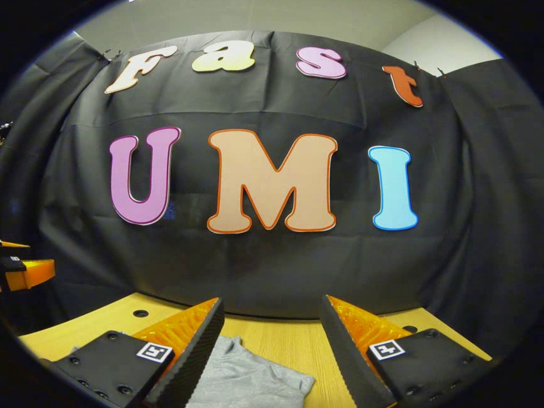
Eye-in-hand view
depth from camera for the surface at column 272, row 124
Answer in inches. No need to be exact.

21 in.

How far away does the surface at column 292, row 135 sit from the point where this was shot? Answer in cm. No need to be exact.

55 cm.

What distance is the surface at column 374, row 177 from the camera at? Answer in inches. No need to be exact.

22 in.

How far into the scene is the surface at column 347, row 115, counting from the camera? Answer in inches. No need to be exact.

23 in.

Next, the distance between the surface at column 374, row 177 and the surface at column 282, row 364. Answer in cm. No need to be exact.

63 cm.

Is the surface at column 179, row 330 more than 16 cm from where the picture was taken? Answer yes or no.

No.

